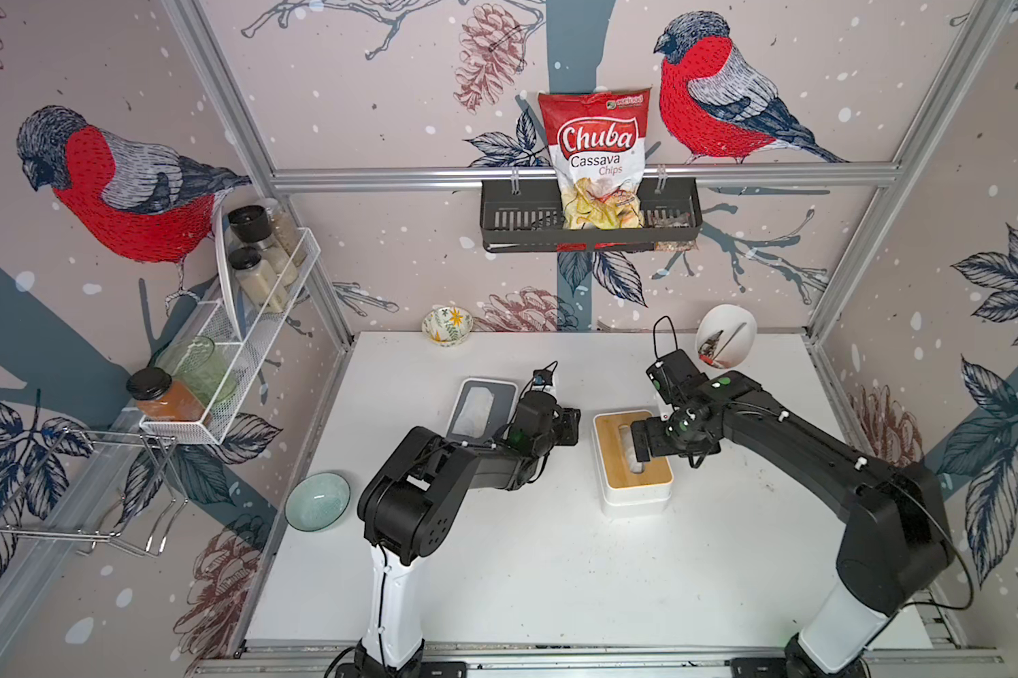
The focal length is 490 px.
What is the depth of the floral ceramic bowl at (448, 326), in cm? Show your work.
Edges: (421, 326), (475, 326)
True size ≈ 12.9 cm
Size in the image = 475 - 421 = 54 px
Distance from the camera = focal length × true size / size in the image = 490 × 12.9 / 54 = 117.1 cm
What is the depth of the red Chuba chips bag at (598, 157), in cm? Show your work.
Edges: (550, 157), (645, 157)
True size ≈ 16.2 cm
Size in the image = 645 - 550 = 95 px
Distance from the camera = focal length × true size / size in the image = 490 × 16.2 / 95 = 83.6 cm
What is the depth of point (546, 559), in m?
0.877
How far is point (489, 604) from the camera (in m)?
0.827
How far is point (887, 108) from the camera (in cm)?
87.4
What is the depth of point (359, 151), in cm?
92.4
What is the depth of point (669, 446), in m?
0.781
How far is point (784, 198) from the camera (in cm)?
103.3
